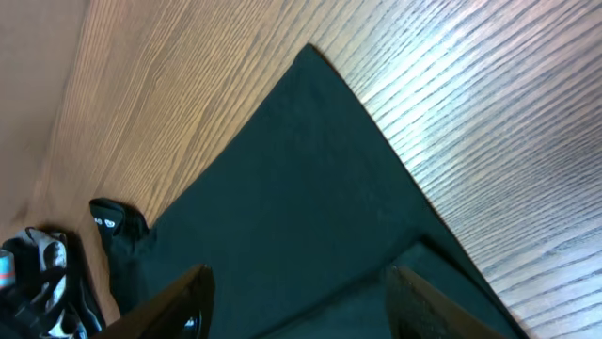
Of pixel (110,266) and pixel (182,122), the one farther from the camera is pixel (110,266).
